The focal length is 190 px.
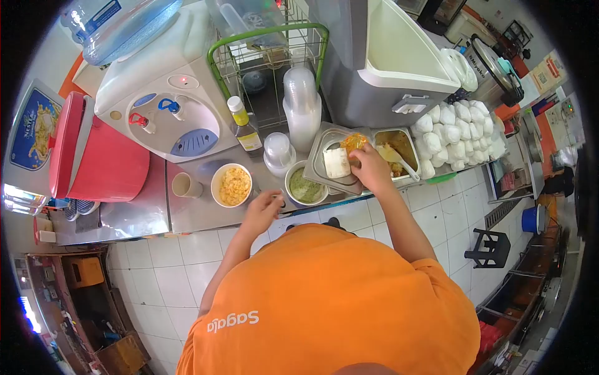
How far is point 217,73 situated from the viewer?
0.312m

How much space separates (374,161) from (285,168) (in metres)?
0.254

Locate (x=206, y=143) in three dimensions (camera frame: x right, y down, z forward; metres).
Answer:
(-0.279, -0.150, 0.531)

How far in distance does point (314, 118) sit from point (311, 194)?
8.75 inches

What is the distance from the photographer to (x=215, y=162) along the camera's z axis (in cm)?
66.4

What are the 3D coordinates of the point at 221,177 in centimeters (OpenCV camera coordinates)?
(-23.8, -4.5, 57.5)

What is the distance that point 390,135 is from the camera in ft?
2.010

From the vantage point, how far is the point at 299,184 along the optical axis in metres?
0.562

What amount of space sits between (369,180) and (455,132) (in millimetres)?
445

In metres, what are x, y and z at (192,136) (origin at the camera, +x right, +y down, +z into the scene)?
(-0.333, -0.176, 0.527)

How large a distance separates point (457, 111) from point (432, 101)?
406mm

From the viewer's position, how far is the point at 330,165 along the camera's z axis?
503mm

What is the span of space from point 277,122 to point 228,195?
0.282 meters

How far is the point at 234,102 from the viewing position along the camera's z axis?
1.189ft

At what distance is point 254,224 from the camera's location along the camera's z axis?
39.8cm

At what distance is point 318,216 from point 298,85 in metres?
1.177

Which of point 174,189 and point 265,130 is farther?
point 265,130

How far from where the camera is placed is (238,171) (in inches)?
22.52

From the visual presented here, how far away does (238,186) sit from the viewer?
22.50 inches
